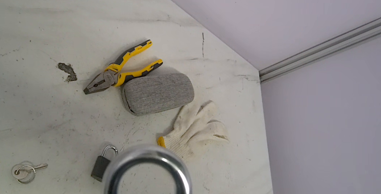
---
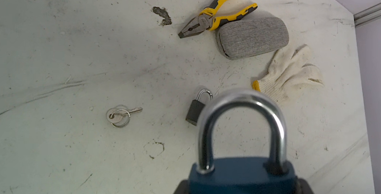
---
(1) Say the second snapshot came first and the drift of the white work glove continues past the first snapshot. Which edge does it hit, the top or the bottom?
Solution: the bottom
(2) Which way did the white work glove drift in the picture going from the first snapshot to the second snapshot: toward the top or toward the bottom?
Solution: toward the top
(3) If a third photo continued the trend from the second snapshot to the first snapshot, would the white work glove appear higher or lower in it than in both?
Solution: lower
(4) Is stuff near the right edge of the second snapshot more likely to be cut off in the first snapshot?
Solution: no
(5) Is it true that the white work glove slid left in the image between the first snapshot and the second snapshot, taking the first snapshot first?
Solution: no
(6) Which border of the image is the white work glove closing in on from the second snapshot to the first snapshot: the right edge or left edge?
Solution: left edge
